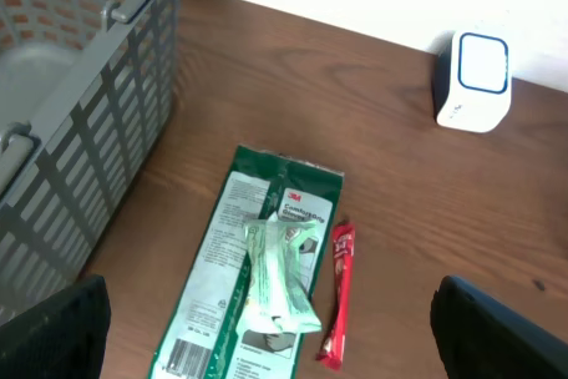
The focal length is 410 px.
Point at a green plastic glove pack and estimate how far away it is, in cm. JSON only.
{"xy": [280, 190], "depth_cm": 49.0}
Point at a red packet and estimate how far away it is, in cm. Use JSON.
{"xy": [330, 355], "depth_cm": 40.0}
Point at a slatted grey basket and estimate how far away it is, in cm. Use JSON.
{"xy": [23, 16], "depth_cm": 49.9}
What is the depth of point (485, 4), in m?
0.573
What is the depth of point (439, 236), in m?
0.502
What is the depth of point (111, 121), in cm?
31.1
